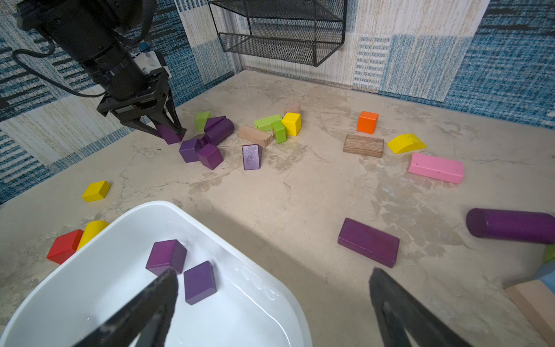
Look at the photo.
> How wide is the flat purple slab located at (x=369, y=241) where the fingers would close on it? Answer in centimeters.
3.2
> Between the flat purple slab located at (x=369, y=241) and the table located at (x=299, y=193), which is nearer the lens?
flat purple slab
